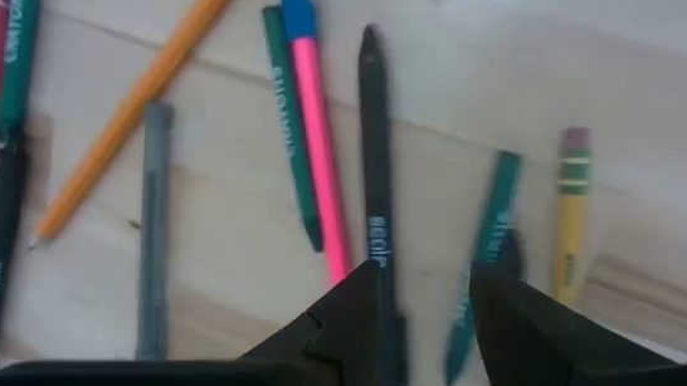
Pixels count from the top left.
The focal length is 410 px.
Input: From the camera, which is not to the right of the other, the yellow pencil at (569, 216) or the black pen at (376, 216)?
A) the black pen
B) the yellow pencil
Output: A)
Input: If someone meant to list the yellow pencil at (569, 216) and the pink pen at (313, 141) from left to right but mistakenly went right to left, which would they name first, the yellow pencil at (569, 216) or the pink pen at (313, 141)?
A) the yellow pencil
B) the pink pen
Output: A)
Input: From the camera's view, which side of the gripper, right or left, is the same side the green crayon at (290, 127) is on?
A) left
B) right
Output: A)
